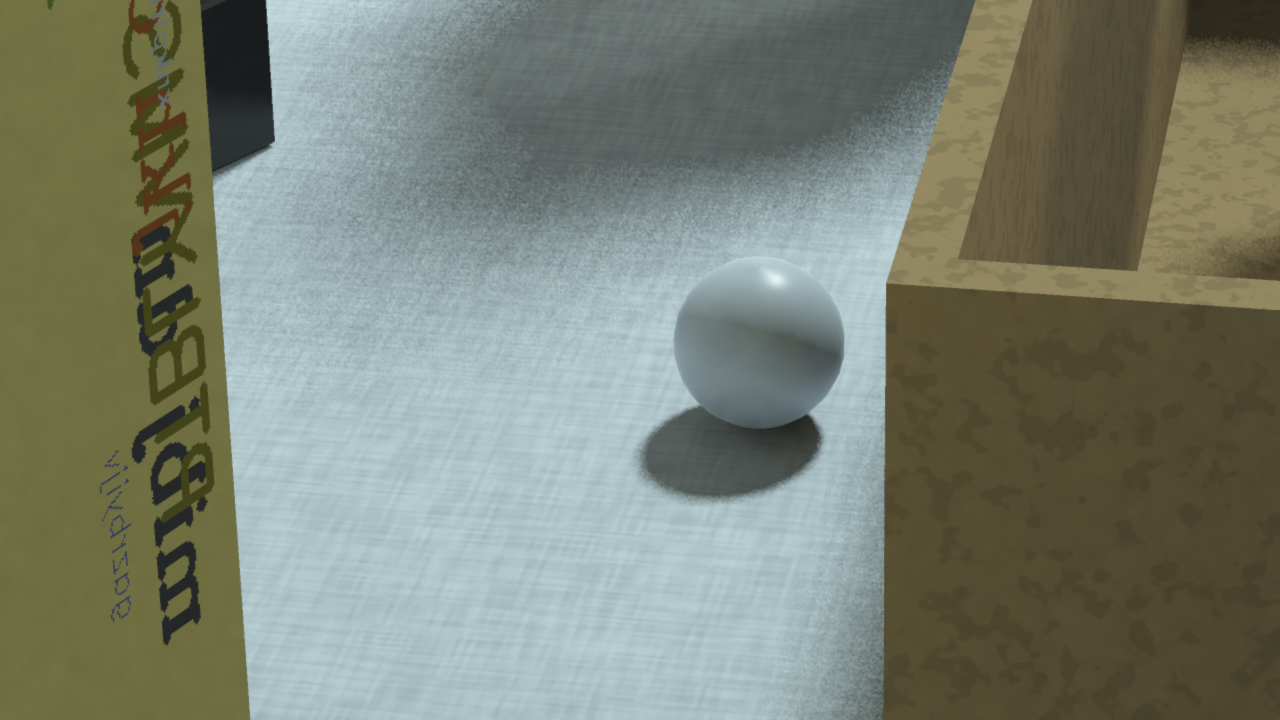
| spatial distance the ball at (x=759, y=342) to the spot at pixel (x=1126, y=266) | 6.4cm |
| the ball at (x=759, y=342) depth from viewpoint | 66.3cm |
| the spot at pixel (x=950, y=450) distance from lens | 46.3cm |
| camera-nearest of the spot at pixel (x=1245, y=566) and the spot at pixel (x=735, y=321) | The spot at pixel (x=1245, y=566) |
| direct distance the spot at pixel (x=735, y=321)–the spot at pixel (x=811, y=474) | 2.5cm |
